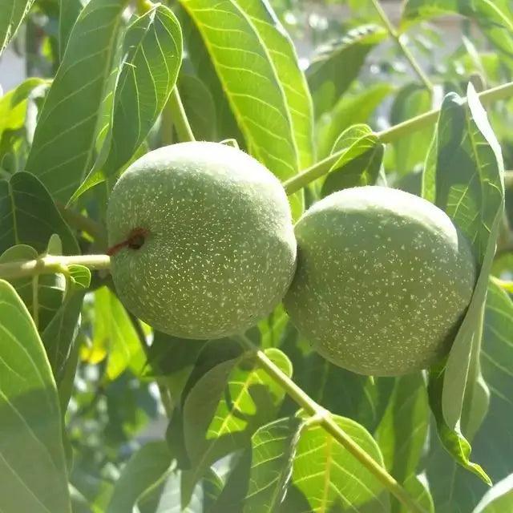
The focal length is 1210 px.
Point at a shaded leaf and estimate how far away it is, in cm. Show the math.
Position in the image: (143, 82)
Edge pixels: (113, 173), (166, 8)
Apparent span = √((166 - 113)² + (173 - 8)²) = 173 px
True span ≈ 4.4 cm
Depth = focal length × true span / apparent span = 1210 × 4.4 / 173 = 30.8 cm
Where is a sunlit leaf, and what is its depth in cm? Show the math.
Position in the image: (470, 217)
Edge pixels: (454, 426), (470, 85)
Apparent span = √((470 - 454)² + (426 - 85)²) = 341 px
True span ≈ 8.9 cm
Depth = focal length × true span / apparent span = 1210 × 8.9 / 341 = 31.6 cm
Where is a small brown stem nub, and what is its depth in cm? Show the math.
Position in the image: (130, 241)
Edge pixels: (107, 254), (148, 232)
Apparent span = √((148 - 107)² + (254 - 232)²) = 47 px
True span ≈ 1.1 cm
Depth = focal length × true span / apparent span = 1210 × 1.1 / 47 = 28.3 cm
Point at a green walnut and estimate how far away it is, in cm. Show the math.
Position in the image: (200, 240)
Edge pixels: (167, 147), (234, 333)
Apparent span = √((234 - 167)² + (333 - 147)²) = 198 px
True span ≈ 4.7 cm
Depth = focal length × true span / apparent span = 1210 × 4.7 / 198 = 28.7 cm
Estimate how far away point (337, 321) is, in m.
0.296
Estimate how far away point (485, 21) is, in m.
0.400
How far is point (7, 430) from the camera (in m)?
0.263
